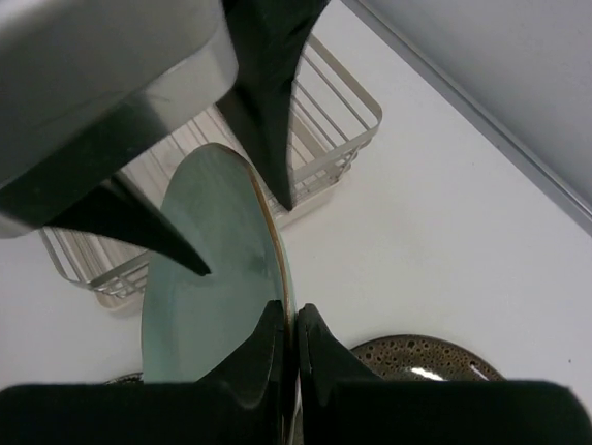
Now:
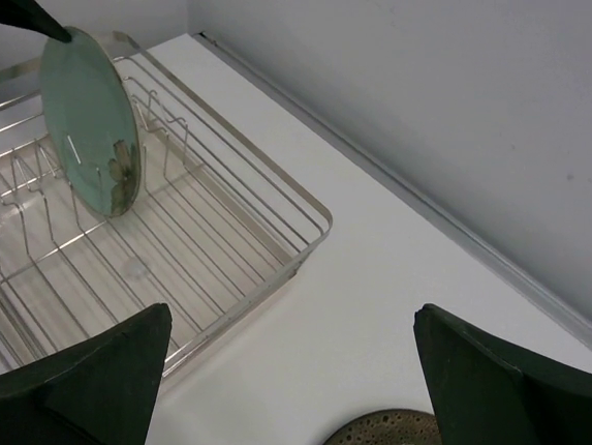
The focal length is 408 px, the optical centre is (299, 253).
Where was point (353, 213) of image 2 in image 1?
[413, 131]
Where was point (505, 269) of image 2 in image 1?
[583, 214]
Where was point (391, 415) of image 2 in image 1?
[417, 342]
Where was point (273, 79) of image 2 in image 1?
out of view
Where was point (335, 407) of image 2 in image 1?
[359, 324]
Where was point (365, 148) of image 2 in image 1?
[439, 64]
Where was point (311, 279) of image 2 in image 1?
[355, 193]
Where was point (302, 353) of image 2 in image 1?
[333, 265]
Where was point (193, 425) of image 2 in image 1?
hidden
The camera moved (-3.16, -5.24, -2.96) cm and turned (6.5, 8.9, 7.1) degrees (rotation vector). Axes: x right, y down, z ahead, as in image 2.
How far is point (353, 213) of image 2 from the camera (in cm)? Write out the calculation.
Same point in image 1: (413, 131)
Lens distortion: small
Corrected for the turn = (413, 131) rotated by (-6.5, -8.9, -7.1) degrees = (333, 174)
Parallax in y = 174 − 213 = -39 px
Pixels from centre = 174 − 253 = -79 px
Depth = (focal length × move down − pixels from centre × move ahead) / parallax = (408 × (-5.24) − (-79) × (-2.96)) / (-39) = (-2137.92 − 233.84) / (-39) = -2371.76 / (-39) = 60.8 cm
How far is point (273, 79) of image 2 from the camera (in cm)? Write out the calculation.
Same point in image 1: out of view, so can't triangulate
Depth ≈ 75.9 cm
